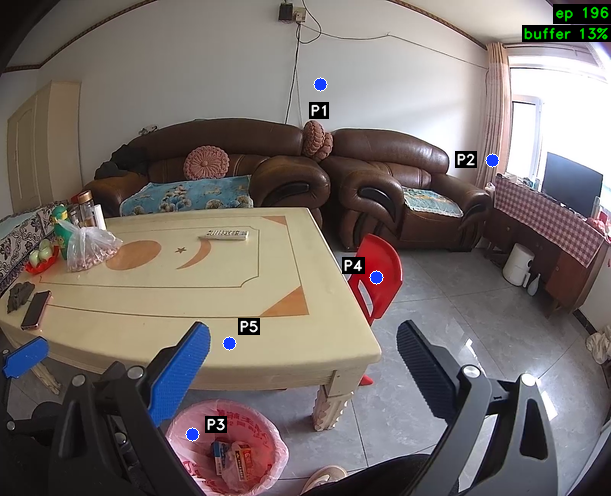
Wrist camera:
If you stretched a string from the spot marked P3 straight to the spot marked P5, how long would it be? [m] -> 0.32 m
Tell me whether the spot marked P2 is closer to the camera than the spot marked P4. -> no
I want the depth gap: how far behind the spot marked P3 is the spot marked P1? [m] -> 1.35 m
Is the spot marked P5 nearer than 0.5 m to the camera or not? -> yes
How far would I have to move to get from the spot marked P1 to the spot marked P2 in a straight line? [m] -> 2.21 m
